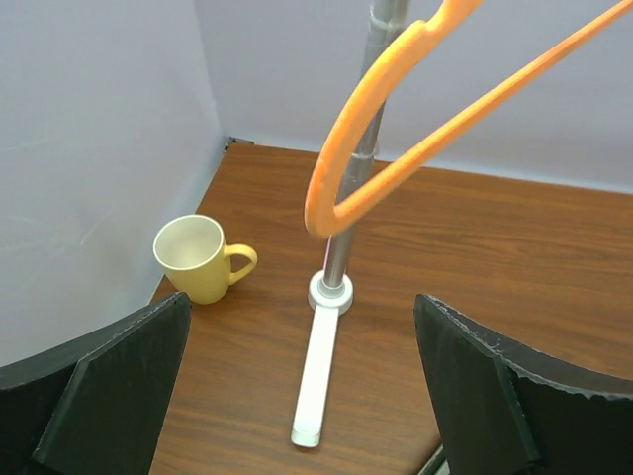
From the camera, how far is the point at [255, 365]? Measure in cm. A rough figure will do. Format: JSON
Answer: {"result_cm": 46}
Which is the far one, the point at [541, 269] or the point at [548, 373]? Format: JSON
Answer: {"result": "point at [541, 269]"}
Determine whether the point at [159, 122] is positioned at a distance of less than 24 cm from the camera. Format: JSON
Answer: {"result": false}
Let me check the distance from the point at [239, 391] to the point at [255, 365]. Measure in cm. A rough figure will do. Format: JSON
Answer: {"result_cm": 3}
Which is closer to where the photo was taken from, the point at [6, 220] or the point at [615, 245]? Format: JSON
Answer: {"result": "point at [6, 220]"}
